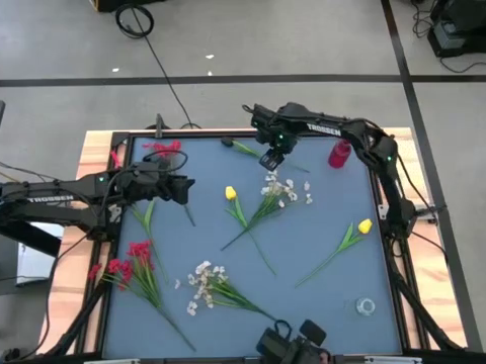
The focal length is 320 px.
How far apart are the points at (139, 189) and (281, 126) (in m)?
0.40
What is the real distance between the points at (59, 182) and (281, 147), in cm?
60.0
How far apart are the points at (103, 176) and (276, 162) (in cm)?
49.6
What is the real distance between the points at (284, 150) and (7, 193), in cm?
71.4
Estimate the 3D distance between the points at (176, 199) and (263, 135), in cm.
34.7
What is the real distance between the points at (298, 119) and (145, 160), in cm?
41.7
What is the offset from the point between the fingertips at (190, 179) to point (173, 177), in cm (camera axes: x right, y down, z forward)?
-4.7, -0.6, -1.5
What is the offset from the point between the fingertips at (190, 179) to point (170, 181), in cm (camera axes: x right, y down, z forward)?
-3.9, 0.6, -8.5
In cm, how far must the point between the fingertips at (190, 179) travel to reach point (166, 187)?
10.2
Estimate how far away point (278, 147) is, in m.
0.99
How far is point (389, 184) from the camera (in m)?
0.83
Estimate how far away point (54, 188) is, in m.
0.72
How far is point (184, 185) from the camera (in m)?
0.81
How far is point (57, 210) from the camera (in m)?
0.84
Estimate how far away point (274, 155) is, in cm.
101.4
